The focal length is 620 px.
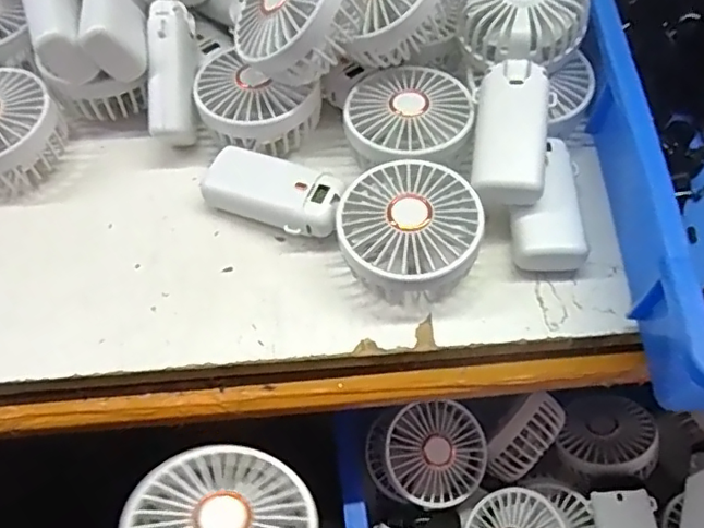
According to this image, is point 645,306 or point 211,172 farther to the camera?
point 211,172

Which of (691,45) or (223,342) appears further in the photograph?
(691,45)

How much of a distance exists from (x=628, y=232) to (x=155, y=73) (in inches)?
12.97

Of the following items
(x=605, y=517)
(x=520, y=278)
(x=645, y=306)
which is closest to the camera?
(x=645, y=306)

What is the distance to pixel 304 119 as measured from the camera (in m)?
0.421

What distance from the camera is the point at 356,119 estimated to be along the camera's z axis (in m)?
0.414

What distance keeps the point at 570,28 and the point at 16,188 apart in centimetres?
39.0

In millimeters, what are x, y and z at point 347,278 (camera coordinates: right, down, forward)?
(-3, 9, 393)

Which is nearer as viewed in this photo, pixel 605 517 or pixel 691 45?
pixel 691 45

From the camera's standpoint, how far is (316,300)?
0.384 metres

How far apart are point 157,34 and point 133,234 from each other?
0.436ft

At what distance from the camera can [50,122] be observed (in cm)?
41.4

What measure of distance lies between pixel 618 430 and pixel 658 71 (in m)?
0.305

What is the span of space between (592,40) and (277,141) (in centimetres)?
22.6

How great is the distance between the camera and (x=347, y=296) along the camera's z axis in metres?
0.386

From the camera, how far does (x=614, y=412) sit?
22.18 inches

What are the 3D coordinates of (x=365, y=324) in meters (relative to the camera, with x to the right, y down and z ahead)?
(0.008, 0.037, 0.376)

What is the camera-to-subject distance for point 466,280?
15.43 inches

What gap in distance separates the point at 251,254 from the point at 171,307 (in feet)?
0.198

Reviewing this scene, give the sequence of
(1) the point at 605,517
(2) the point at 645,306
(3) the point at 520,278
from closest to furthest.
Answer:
(2) the point at 645,306
(3) the point at 520,278
(1) the point at 605,517

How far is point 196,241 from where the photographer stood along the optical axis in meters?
0.408

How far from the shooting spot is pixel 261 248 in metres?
0.407

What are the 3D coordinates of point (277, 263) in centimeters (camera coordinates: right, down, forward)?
(-4.8, 0.0, 40.1)
